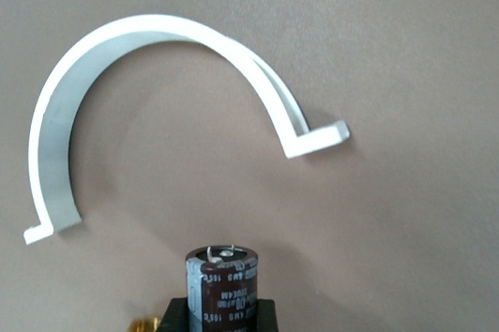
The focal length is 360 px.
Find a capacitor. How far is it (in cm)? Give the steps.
Location: (220, 271)
Edge pixels: (189, 310), (255, 310)
Size in the image = 255 - 189 = 66 px
Real size: about 2.7 cm
Distance = focal length * real size / size in the image = 360 * 2.7 / 66 = 14.7 cm
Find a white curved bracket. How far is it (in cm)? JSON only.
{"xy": [111, 41], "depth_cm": 18.4}
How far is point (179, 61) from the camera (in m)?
0.194
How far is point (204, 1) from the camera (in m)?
0.184
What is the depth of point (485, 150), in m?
0.160
